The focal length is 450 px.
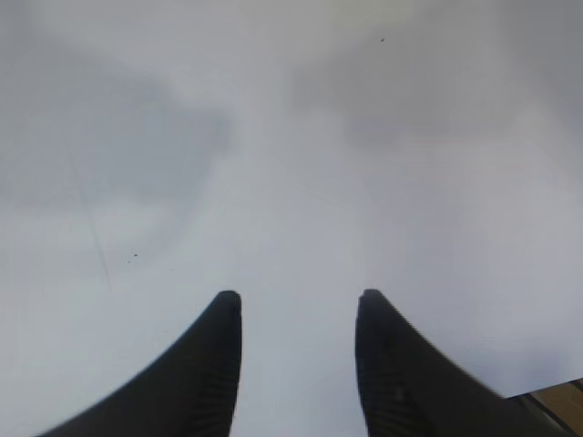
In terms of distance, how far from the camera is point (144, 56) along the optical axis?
22.6 centimetres

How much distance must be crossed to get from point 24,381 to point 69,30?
181 mm

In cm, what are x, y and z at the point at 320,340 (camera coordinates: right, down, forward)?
(1.7, 8.0, 26.0)

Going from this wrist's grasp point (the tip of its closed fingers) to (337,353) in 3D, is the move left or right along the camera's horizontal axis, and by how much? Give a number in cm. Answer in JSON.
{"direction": "right", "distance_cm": 2.5}

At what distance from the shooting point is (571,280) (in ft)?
0.929

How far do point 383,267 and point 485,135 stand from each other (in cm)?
9.7

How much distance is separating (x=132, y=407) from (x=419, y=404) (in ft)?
0.144

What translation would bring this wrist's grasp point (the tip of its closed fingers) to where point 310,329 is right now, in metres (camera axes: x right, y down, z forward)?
(0.008, 0.041, 0.138)

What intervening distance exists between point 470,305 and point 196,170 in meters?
0.181

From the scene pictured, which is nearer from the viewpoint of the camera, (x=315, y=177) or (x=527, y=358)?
(x=315, y=177)

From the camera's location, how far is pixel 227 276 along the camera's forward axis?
247mm

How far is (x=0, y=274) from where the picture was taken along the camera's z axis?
229 mm

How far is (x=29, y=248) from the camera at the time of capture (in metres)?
0.229

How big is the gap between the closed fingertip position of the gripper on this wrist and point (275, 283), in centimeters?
13.2

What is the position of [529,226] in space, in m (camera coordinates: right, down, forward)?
(0.144, 0.014, 0.273)

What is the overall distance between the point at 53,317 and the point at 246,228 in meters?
0.109

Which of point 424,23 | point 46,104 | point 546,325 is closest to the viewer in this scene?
point 46,104

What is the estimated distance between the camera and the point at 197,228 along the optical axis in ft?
0.790

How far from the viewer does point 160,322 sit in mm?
244

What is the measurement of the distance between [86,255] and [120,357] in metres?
0.059

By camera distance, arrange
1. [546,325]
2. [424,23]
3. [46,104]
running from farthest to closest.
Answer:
1. [546,325]
2. [424,23]
3. [46,104]

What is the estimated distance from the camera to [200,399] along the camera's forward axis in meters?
0.074

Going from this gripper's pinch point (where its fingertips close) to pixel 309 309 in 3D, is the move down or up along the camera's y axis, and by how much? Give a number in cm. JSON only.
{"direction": "down", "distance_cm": 2.9}

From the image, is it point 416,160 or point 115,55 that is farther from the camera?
point 416,160

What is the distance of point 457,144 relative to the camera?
0.258m

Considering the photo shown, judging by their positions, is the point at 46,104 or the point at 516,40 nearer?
the point at 46,104

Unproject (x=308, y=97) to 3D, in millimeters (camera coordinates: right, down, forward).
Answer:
(9, -57, 241)
